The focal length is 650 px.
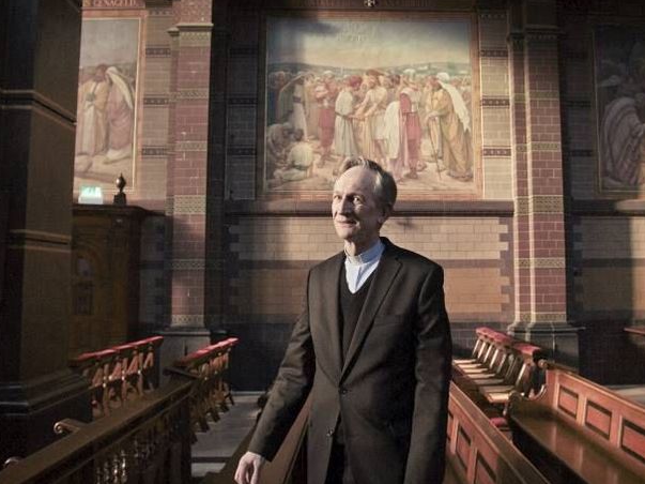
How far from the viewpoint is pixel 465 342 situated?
995cm

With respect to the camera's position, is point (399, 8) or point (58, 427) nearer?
point (58, 427)

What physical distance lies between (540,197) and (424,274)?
829 cm

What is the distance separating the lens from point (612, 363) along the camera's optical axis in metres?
9.79

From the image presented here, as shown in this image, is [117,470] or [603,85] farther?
[603,85]

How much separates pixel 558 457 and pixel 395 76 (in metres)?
7.38

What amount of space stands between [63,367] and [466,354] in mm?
6596

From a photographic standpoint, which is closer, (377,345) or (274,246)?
(377,345)

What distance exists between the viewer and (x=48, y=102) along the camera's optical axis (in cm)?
432

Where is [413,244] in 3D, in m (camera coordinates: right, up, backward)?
(1.42, -0.04, -10.06)

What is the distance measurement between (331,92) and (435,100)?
167 centimetres

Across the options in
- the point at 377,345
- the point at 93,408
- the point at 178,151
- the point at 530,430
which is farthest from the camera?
the point at 178,151

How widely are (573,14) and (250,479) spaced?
10228 mm

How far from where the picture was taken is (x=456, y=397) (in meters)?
4.19

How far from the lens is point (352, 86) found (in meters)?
10.3

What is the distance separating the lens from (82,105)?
34.2ft

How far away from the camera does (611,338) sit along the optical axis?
9811mm

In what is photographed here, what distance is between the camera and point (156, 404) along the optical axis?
13.9 ft

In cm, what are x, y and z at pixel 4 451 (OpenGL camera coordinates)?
(-177, -117, -391)

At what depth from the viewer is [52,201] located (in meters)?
4.43

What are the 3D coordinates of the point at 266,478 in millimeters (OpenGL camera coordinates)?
(-186, -814, -2330)

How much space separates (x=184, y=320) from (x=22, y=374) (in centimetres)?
556

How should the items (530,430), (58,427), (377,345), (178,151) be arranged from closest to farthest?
(377,345)
(58,427)
(530,430)
(178,151)
